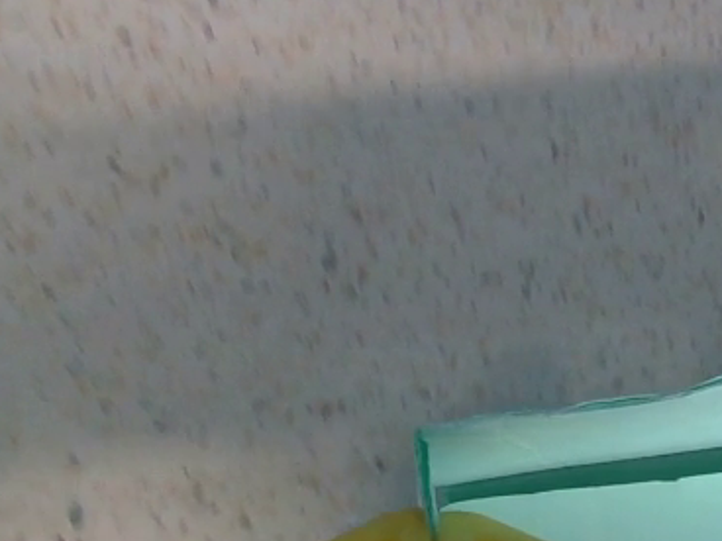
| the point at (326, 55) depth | 9in |
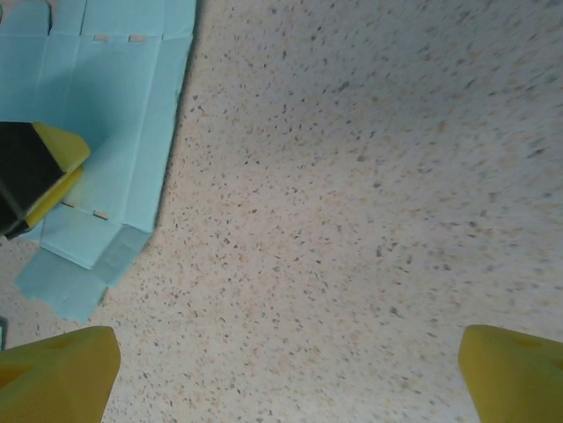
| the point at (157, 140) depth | 10in |
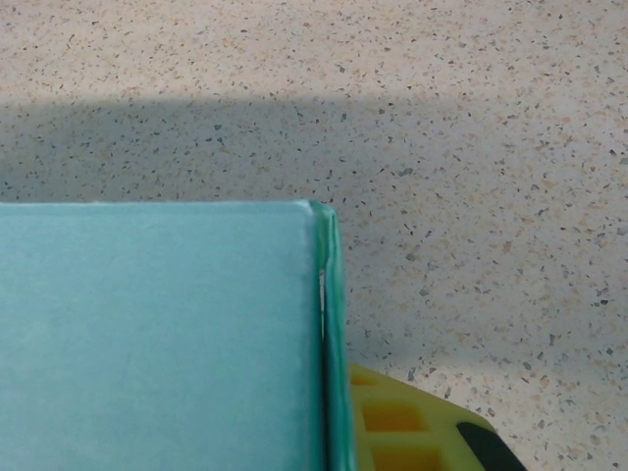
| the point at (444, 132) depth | 8in |
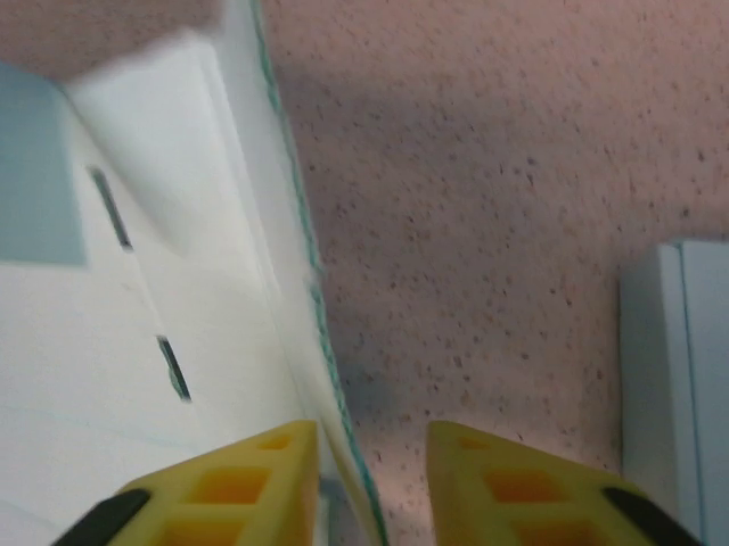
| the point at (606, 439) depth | 7in |
